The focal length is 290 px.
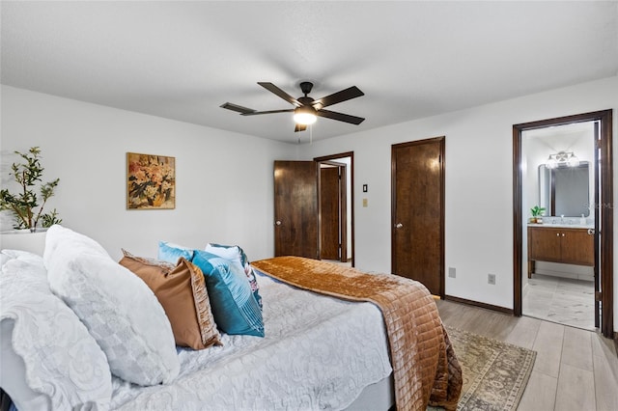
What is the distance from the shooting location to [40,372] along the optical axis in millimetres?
720

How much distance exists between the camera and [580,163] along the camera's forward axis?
481cm

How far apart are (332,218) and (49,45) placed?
203 inches

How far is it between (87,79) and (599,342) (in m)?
5.24

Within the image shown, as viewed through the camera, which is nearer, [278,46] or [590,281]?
[278,46]

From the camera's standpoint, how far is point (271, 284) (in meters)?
2.17

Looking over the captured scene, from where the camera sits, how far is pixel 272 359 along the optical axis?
113 cm

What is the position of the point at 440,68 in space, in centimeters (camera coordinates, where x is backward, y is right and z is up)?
(-250, 113, 118)

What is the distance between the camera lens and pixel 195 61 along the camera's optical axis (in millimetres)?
2379

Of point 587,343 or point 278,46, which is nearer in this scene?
point 278,46

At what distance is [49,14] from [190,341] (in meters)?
2.15

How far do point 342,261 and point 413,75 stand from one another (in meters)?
4.40

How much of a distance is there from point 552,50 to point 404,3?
142cm

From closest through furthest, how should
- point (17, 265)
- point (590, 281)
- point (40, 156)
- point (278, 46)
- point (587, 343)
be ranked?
point (17, 265) → point (278, 46) → point (587, 343) → point (40, 156) → point (590, 281)

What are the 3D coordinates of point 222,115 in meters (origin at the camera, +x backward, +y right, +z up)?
(-3.81, -1.13, 1.18)

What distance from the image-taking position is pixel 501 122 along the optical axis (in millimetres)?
3332

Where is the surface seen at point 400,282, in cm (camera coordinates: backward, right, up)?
(-200, 63, -53)

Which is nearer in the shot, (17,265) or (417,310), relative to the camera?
(17,265)

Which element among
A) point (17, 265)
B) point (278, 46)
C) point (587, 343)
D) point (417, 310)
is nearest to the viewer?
point (17, 265)

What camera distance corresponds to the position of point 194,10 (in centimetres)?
177

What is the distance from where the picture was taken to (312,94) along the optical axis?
3.04 m

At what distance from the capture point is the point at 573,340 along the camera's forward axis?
104 inches

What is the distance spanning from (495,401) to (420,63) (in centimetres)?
251
